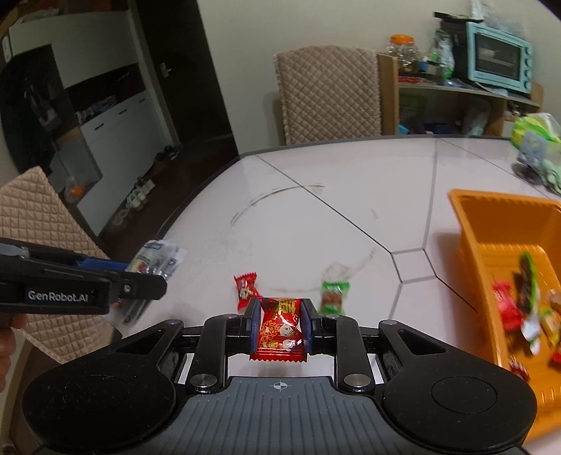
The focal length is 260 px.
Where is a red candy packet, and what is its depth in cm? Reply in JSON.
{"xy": [279, 342], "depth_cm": 11.1}
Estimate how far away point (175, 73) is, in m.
2.309
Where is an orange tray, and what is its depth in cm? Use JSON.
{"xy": [501, 226], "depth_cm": 24.8}
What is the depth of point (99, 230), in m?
1.749
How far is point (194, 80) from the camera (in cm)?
235.3
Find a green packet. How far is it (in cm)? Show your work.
Pixel: (333, 291)
Edges: (321, 296), (344, 299)
Apparent span = √((344 - 321)² + (299 - 296)²) = 23 px
Real span ≈ 2.3 cm
Distance from the camera = focal length · real span / apparent span = 260 · 2.3 / 23 = 26.0 cm
